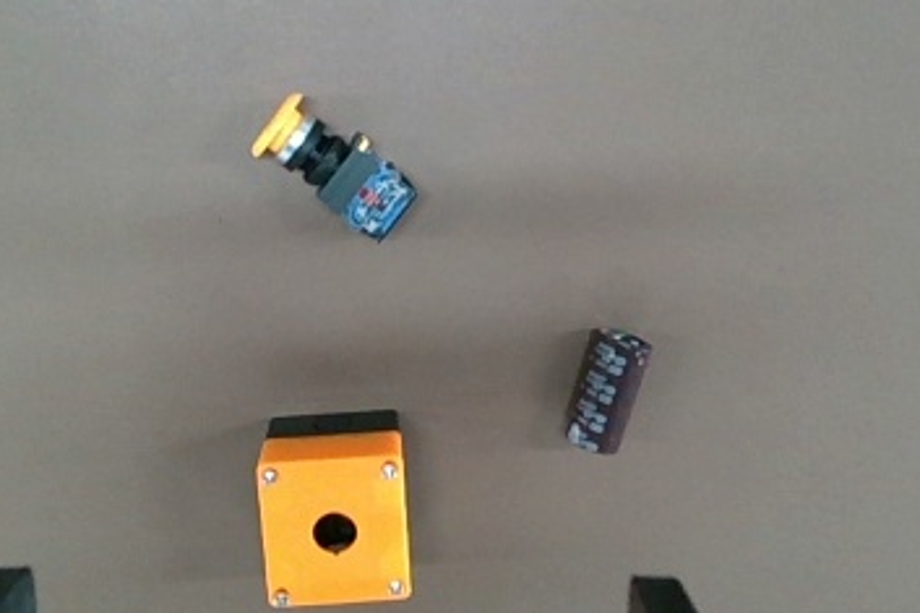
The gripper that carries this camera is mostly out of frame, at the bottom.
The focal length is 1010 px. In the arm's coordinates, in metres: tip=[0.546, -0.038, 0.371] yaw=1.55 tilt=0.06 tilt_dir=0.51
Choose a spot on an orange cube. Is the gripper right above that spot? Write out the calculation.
Orange cube: pixel (334, 517)
Where the gripper would land: (359, 231)
Offset right in the picture: about -0.016 m
Offset up in the picture: about -0.143 m
Picture right, in the arm's axes = (cos(yaw), sin(yaw)) = (cos(1.55), sin(1.55)) = (0.021, 1.000)
Picture up, in the arm's axes = (-sin(yaw), cos(yaw)) = (-1.000, 0.021)
Move = offset right * picture right + offset up * picture up = -0.016 * (0.021, 1.000) + (-0.143) * (-1.000, 0.021) = (0.143, -0.019) m
Goal = tip + move = (0.546, -0.038) + (0.143, -0.019) = (0.689, -0.057) m
Length of the move = sqrt(0.143^2 + (-0.019)^2) = 0.144 m
Lined up (within 0.02 m)? 0.144 >= 0.02, so no
